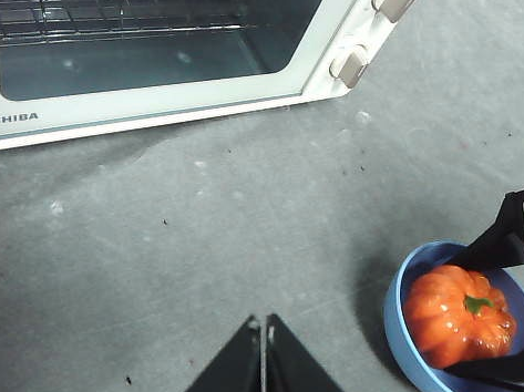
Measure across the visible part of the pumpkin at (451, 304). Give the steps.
Physical span ≈ 7.3 cm
Edge pixels: (435, 267), (476, 358)
Span in the image = √((476 - 435)² + (358 - 267)²) = 100 px
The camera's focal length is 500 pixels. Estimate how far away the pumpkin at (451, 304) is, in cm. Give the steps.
Depth = focal length · physical span / span in the image = 500 · 7.3 / 100 = 36.5 cm
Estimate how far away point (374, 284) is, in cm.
44.0
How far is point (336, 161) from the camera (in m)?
0.499
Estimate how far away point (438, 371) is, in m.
0.382
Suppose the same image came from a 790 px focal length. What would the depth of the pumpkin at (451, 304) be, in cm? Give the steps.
Depth = focal length · physical span / span in the image = 790 · 7.3 / 100 = 57.7 cm
